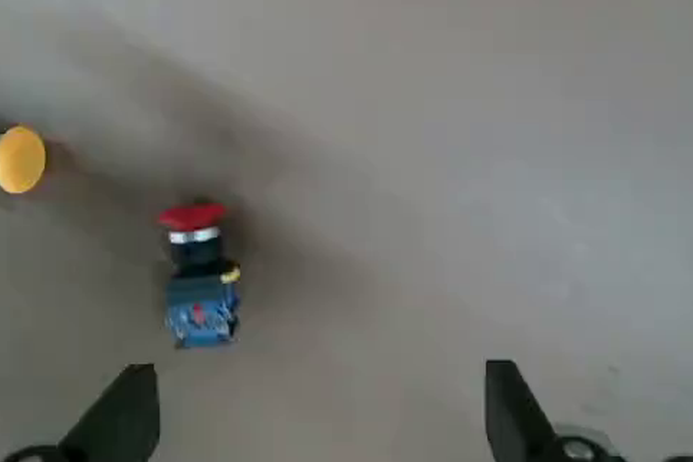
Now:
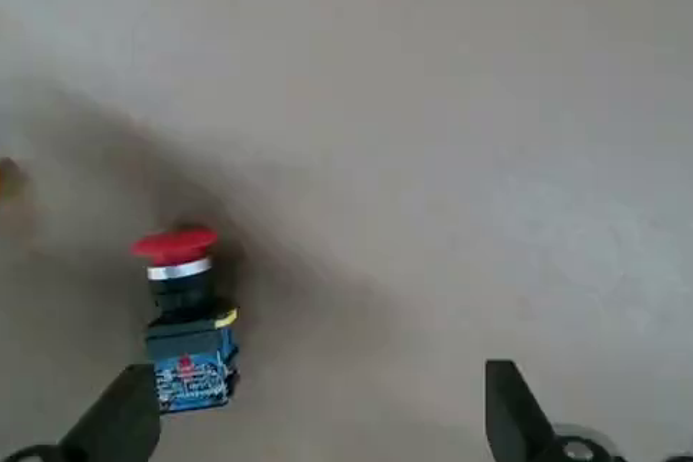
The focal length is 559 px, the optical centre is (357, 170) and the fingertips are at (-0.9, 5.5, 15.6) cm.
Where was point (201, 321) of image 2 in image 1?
[211, 276]
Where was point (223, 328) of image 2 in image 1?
[228, 283]
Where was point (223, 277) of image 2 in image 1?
[229, 236]
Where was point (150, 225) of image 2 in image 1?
[170, 198]
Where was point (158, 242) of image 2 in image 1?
[178, 214]
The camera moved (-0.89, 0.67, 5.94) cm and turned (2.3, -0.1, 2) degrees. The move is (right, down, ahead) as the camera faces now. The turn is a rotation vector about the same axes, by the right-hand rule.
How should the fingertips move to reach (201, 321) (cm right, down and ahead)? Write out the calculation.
Match in image 1: (211, 276)
Lens distortion: small
With the camera's turn undone = (211, 276) rotated by (-2.3, 0.1, -2) degrees = (215, 304)
Disparity in y = 304 − 321 = -17 px
Pixels from centre = 304 − 170 = 134 px
Depth = (focal length × move down − pixels from centre × move ahead) ÷ disparity = (559 × 0.67 − 134 × 5.94) ÷ (-17) = (374.53 − 795.96) ÷ (-17) = -421.43 ÷ (-17) = 24.8 cm
Right of the camera = (x − centre x) × depth ÷ focal length = (201 − 357) × 24.8 ÷ 559 = -6.9 cm
Down from the camera = (y − centre y) × depth ÷ focal length = (321 − 170) × 24.8 ÷ 559 = 6.7 cm
From the fingertips = (right, down, depth) − fingertips = (-6.9, 6.7, 24.8) − (-0.9, 5.5, 15.6) = (-6.0, 1.2, 9.2) cm
Between the fingers? no
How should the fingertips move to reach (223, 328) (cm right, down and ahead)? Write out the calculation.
Match in image 1: (228, 283)
Lens distortion: small, but there's too little parallax to triangulate reliably
Depth ≈ 25.2 cm
Right of the camera = (x − centre x) × depth ÷ focal length = (223 − 357) × 25.2 ÷ 559 = -6.0 cm
Down from the camera = (y − centre y) × depth ÷ focal length = (328 − 170) × 25.2 ÷ 559 = 7.1 cm
From the fingertips = (right, down, depth) − fingertips = (-6.0, 7.1, 25.2) − (-0.9, 5.5, 15.6) = (-5.1, 1.6, 9.6) cm
Between the fingers? no
